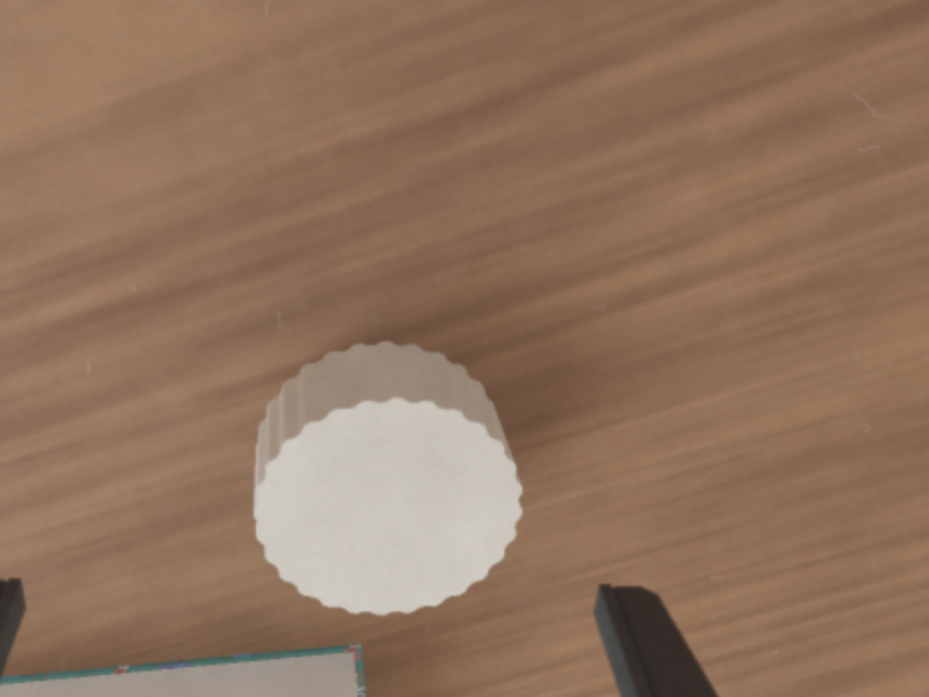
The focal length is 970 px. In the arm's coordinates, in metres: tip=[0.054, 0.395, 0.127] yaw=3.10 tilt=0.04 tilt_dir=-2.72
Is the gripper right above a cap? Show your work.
Cap: pixel (384, 479)
Going straight down, the gripper lands at: (300, 312)
Gap right in the picture ≈ 0.016 m
Gap up in the picture ≈ -0.025 m
Picture right, in the arm's axes = (cos(yaw), sin(yaw)) = (cos(3.10), sin(3.10)) = (-0.999, 0.042)
Picture up, in the arm's axes = (-sin(yaw), cos(yaw)) = (-0.042, -0.999)
Move = gap right × picture right + gap up × picture up = 0.016 × (-0.999, 0.042) + (-0.025) × (-0.042, -0.999) = (-0.015, 0.026) m
New position = tip + move = (0.054, 0.395) + (-0.015, 0.026) = (0.039, 0.421) m
Distance to move = √((-0.015)² + 0.026²) = 0.030 m
Lined up (within 0.02 m)? 0.030 ≥ 0.02, so no
